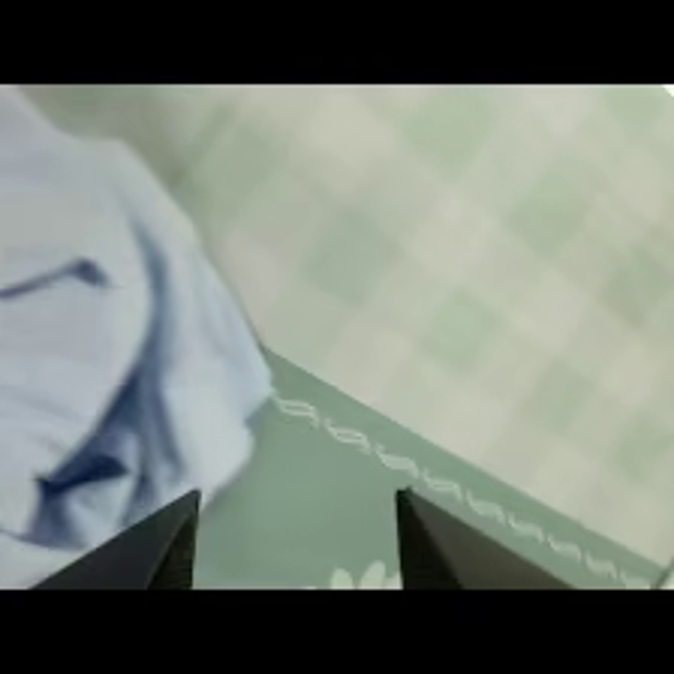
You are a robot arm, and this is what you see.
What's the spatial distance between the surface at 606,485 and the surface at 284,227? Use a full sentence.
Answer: Between the surface at 606,485 and the surface at 284,227, the distance is 28.1 centimeters.
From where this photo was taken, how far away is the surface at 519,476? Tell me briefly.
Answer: The camera depth at the surface at 519,476 is 42.5 centimeters.
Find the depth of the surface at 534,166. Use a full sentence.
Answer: The camera's distance to the surface at 534,166 comes out to 36.1 centimeters.
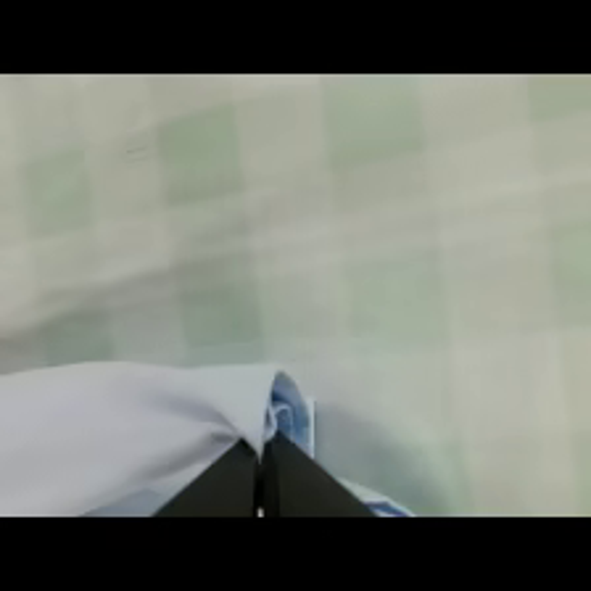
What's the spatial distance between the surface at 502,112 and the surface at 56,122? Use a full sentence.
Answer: Between the surface at 502,112 and the surface at 56,122, the distance is 20.9 centimeters.
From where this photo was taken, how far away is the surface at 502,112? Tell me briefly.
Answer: The camera depth at the surface at 502,112 is 24.0 centimeters.
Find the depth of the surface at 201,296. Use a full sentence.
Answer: The camera's distance to the surface at 201,296 comes out to 28.6 centimeters.
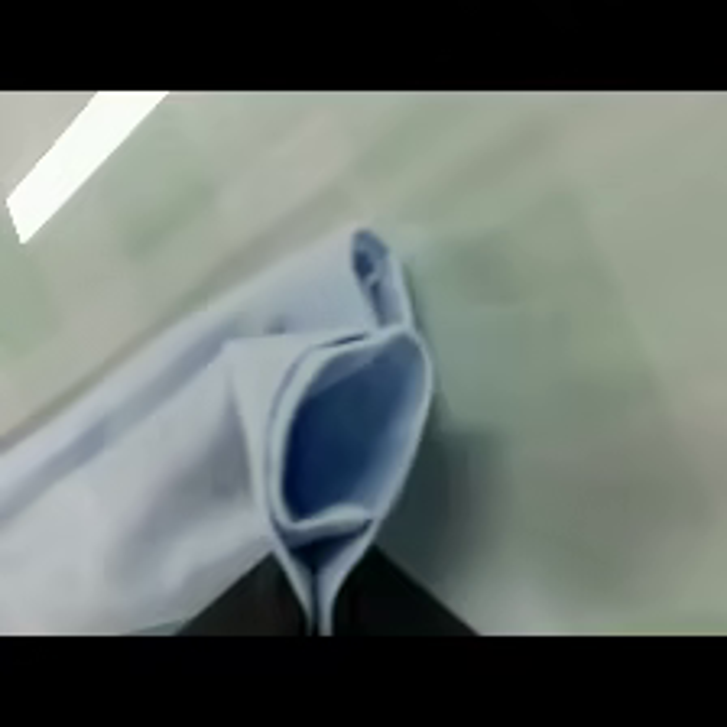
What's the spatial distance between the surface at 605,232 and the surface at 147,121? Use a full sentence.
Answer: Between the surface at 605,232 and the surface at 147,121, the distance is 12.3 centimeters.
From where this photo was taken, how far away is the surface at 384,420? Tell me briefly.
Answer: The camera depth at the surface at 384,420 is 15.7 centimeters.
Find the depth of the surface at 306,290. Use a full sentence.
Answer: The camera's distance to the surface at 306,290 comes out to 16.4 centimeters.
